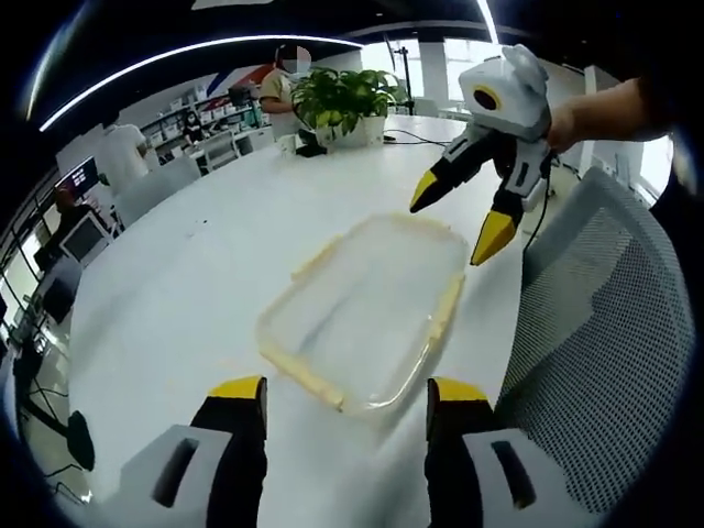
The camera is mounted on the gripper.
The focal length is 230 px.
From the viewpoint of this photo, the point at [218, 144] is 96in away.
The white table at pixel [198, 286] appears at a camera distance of 11in.
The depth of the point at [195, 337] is 9in.
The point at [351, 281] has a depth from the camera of 10in.
